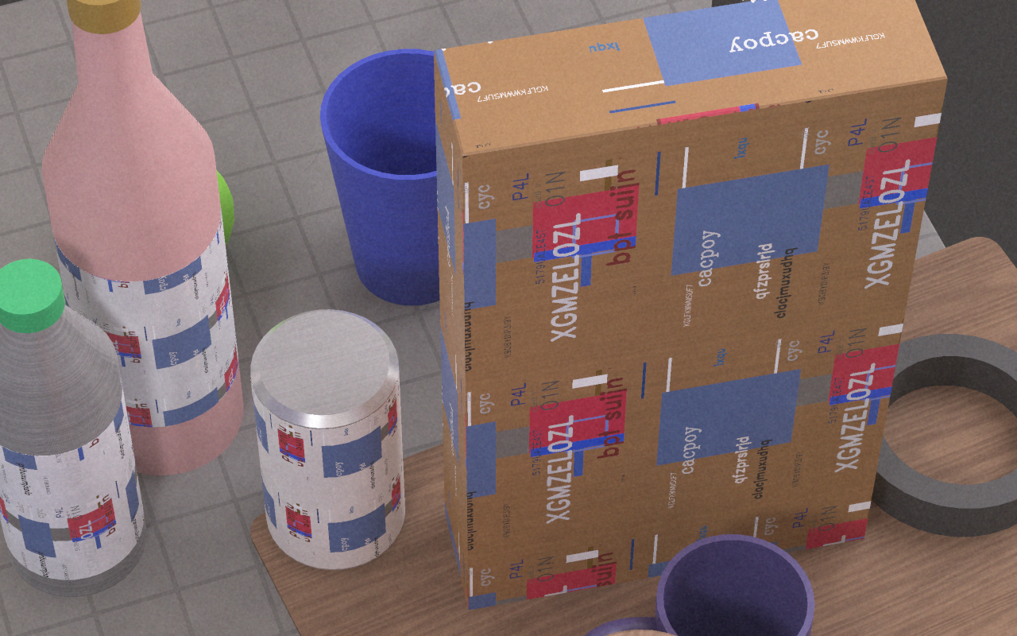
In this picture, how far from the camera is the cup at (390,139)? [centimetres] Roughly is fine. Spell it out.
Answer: One hundred forty-six centimetres.
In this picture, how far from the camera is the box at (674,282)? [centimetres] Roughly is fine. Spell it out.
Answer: One hundred nineteen centimetres.
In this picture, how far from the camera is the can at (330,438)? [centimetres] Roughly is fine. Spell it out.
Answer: One hundred twenty-eight centimetres.
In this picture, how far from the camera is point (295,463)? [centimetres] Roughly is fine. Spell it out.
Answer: One hundred thirty centimetres.
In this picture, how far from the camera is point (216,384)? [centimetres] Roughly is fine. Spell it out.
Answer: One hundred thirty-seven centimetres.
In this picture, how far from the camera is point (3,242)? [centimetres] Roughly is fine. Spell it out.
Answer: One hundred forty-nine centimetres.
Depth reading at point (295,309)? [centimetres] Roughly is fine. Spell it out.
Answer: One hundred forty-seven centimetres.
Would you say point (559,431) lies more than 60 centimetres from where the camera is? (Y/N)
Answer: Y.
